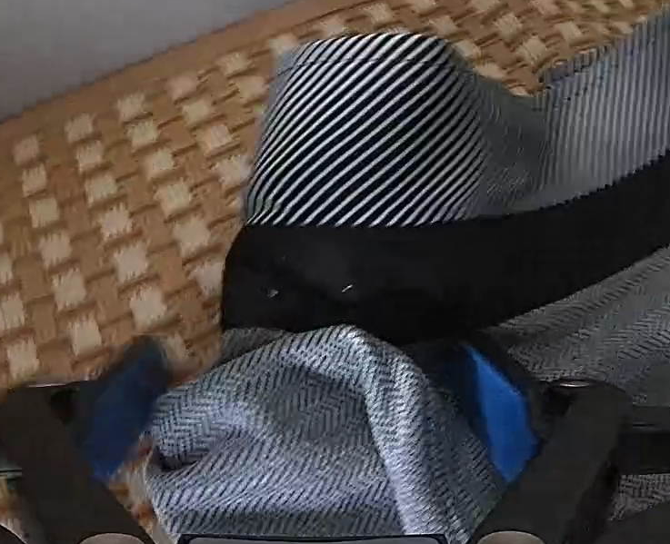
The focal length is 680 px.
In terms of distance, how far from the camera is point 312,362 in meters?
0.144

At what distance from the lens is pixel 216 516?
0.139 m

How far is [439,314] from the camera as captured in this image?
161 millimetres

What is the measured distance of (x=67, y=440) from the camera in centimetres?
8.2

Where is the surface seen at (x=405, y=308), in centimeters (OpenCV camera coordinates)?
(1.6, 0.9, 15.8)

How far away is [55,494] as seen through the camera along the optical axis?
7.1 cm

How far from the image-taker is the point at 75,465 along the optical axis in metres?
0.077

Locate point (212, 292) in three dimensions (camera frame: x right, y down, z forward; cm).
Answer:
(-3.3, 0.6, 18.1)

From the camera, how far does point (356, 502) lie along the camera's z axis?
140mm

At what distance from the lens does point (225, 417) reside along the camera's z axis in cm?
14.1

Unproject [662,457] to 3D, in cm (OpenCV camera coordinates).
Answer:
(4.7, 2.8, 8.6)

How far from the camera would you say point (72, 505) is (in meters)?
0.069

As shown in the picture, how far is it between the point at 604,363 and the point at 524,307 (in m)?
0.027
